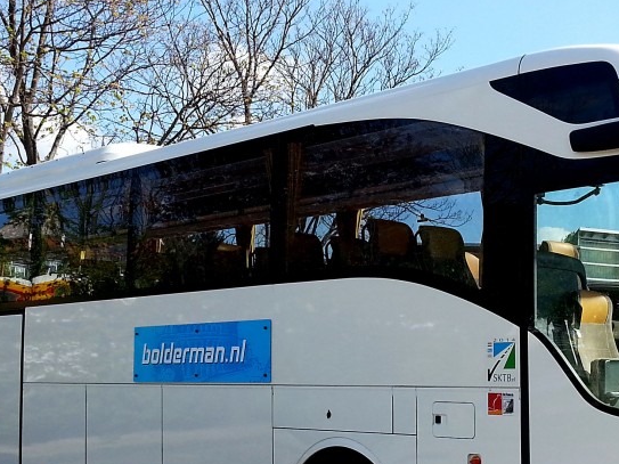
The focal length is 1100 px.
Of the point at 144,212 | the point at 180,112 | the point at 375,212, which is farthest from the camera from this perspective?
the point at 180,112

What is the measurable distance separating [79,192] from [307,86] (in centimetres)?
1795

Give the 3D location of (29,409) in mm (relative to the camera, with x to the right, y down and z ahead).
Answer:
(-2717, 1731, 10856)

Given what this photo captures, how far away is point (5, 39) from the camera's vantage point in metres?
21.0

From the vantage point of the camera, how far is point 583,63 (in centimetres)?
626

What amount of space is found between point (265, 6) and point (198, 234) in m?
18.6

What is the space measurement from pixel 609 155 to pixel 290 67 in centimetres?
2165

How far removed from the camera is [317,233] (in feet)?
25.7

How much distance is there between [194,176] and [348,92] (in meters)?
19.9

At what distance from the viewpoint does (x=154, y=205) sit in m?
9.42

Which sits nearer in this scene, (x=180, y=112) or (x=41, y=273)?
(x=41, y=273)

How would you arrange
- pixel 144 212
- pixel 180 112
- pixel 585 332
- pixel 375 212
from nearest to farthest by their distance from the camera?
pixel 585 332 < pixel 375 212 < pixel 144 212 < pixel 180 112

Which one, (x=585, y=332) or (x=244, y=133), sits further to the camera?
(x=244, y=133)

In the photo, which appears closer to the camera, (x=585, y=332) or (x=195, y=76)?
(x=585, y=332)

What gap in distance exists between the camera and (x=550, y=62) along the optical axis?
255 inches

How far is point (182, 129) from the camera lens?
24.9m

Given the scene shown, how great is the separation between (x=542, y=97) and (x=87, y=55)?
16.4 meters

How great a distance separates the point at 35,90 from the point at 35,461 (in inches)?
471

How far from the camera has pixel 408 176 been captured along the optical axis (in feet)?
23.7

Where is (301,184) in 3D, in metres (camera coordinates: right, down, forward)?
(-0.05, -0.34, 8.00)

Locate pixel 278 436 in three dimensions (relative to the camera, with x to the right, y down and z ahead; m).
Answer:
(-0.22, 1.49, 8.05)

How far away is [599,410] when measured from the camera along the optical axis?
5.84 meters

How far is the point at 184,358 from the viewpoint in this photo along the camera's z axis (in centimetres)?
899
